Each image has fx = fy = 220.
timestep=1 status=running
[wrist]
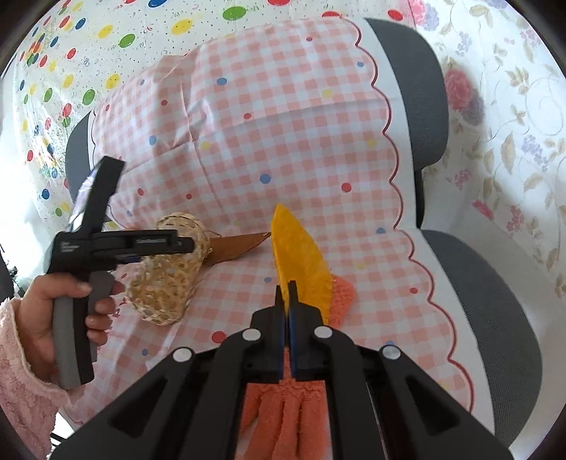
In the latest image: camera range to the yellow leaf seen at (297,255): 129 mm
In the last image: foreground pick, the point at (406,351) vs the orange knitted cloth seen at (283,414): The orange knitted cloth seen at (283,414)
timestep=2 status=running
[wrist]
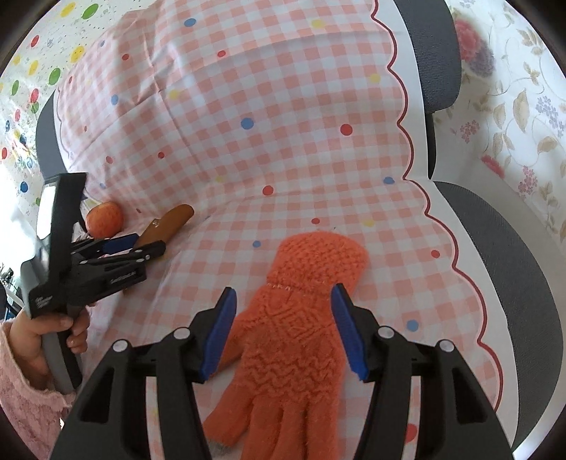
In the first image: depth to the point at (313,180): 302 mm
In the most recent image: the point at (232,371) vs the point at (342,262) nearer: The point at (232,371)
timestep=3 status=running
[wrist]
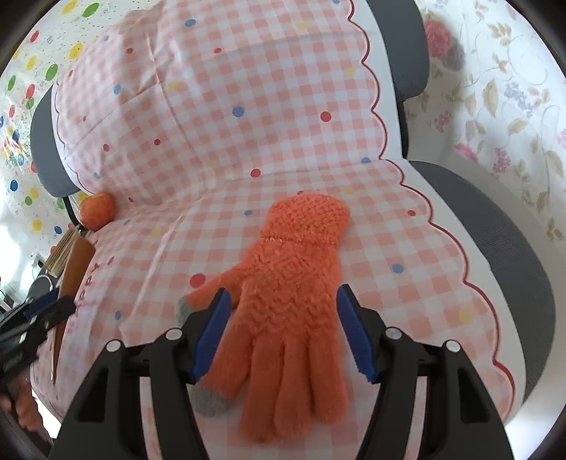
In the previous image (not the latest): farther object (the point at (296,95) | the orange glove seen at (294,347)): The point at (296,95)
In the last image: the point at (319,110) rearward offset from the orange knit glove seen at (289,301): 117 mm
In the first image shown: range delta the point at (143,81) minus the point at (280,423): 119 mm
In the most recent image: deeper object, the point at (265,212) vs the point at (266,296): The point at (265,212)
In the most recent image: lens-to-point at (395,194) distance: 217 mm
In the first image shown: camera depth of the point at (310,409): 124 mm
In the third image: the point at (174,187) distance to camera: 316 mm
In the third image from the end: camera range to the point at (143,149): 275 mm
